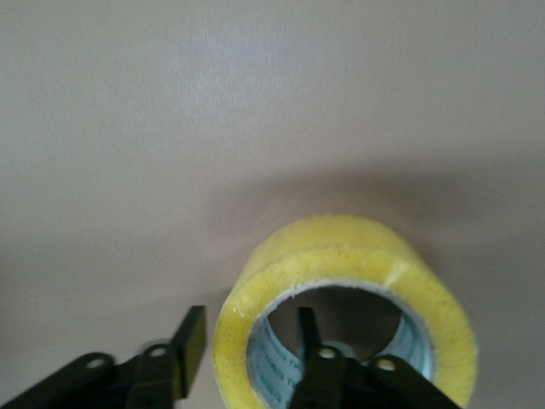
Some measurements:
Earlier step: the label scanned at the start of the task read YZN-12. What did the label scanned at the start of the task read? The label scanned at the start read YZN-12.
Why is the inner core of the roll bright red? The inner core isn't red; it is whitish with teal printing.
Can you tell how far pixel (401, 18) is from the camera in cm? Approx. 15.6 centimeters
In this picture, how far from the camera is the tape near (341, 243) in cm? Approx. 12.9 centimeters
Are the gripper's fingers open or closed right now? They are open.
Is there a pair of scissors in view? No, there isn't.
Does the camera see pixel (364, 133) at a greater distance than pixel (353, 285)? (yes/no) Yes
Depth estimate for pixel (256, 20), please. Give it in cm. Approx. 16.6 centimeters
